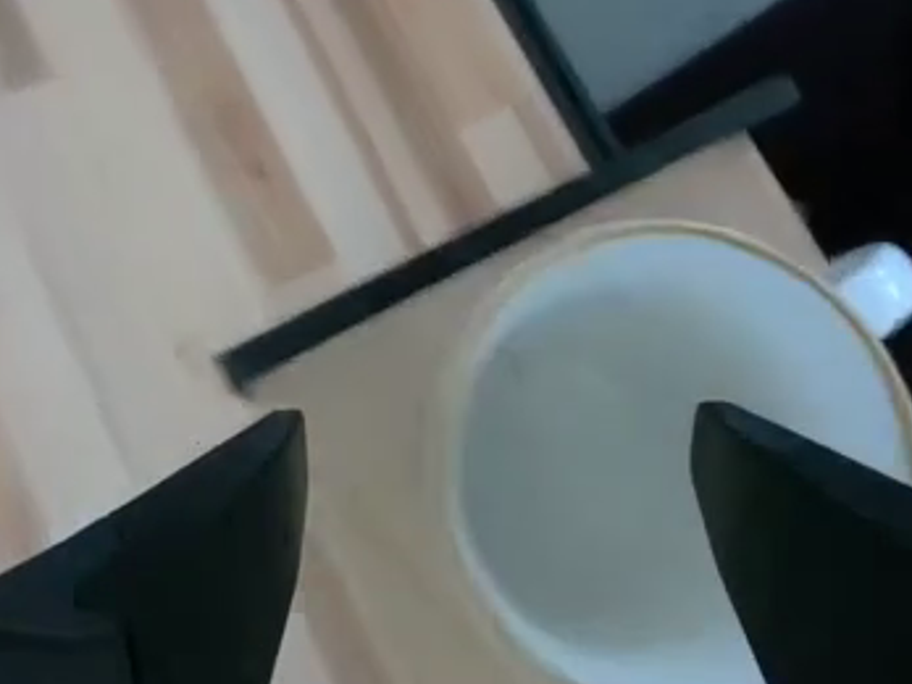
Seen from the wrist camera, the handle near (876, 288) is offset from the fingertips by 9.5 cm to the right.
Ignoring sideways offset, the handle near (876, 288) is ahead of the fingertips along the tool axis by 8.9 cm.
